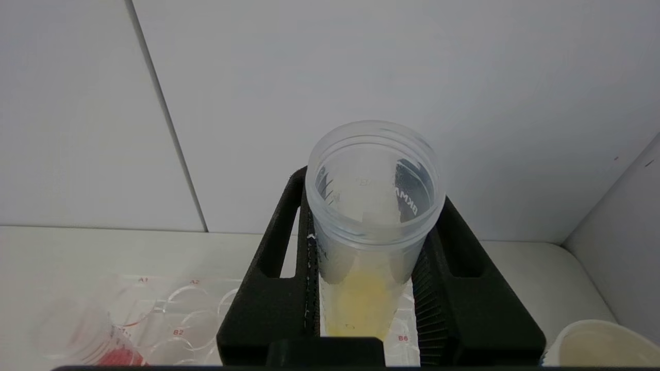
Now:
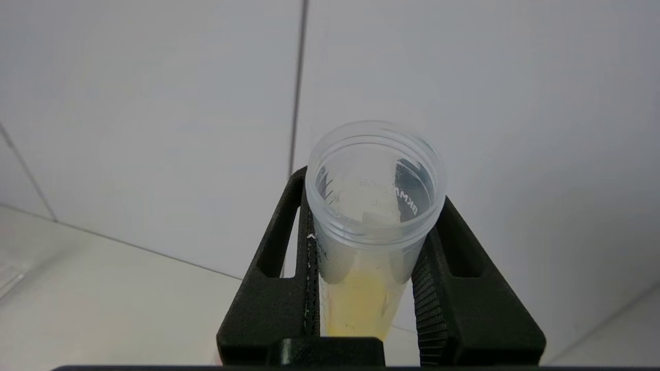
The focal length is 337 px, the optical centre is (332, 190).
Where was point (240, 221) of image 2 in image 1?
[81, 123]
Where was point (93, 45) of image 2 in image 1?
out of view
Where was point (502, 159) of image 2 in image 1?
out of view
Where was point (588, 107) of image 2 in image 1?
out of view
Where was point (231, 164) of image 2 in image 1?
out of view
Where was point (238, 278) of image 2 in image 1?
[134, 229]
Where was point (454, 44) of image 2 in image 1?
out of view
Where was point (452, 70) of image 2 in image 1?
out of view
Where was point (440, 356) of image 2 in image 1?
on the gripper
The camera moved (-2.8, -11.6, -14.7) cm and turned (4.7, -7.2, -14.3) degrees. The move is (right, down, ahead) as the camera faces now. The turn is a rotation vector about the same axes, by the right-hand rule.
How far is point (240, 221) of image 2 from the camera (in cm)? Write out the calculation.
Same point in image 1: (81, 123)
Lens distortion: small
With the camera's turn undone = (81, 123) rotated by (-4.7, 7.2, 14.3) degrees = (163, 106)
Shift in y = 106 - 221 = -115 px
Pixels from centre = 106 - 190 = -84 px
Depth = (focal length * move down - pixels from centre * move ahead) / shift = (337 * (-11.6) - (-84) * (-14.7)) / (-115) = (-3909.2 - 1234.8) / (-115) = -5144 / (-115) = 44.7 cm
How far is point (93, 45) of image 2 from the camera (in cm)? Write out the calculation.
Same point in image 1: out of view, so can't triangulate
Estimated depth ≈ 32.9 cm
